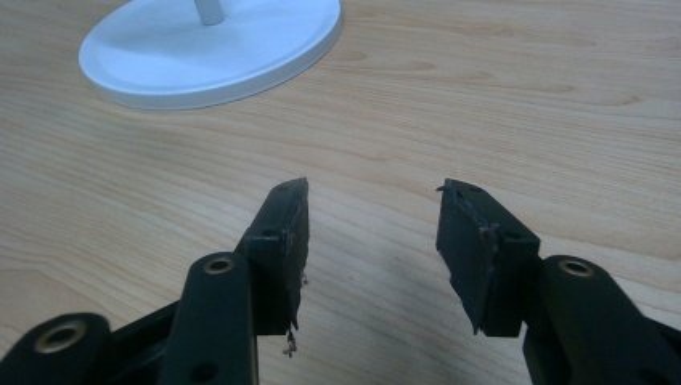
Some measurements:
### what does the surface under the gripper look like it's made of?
it looks like light wood, or something with a wood-grain finish.

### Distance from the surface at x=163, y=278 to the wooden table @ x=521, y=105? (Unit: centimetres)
21.0 cm

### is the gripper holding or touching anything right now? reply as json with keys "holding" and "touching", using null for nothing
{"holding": null, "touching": null}

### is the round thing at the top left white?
yes, the round base at the top left is white.

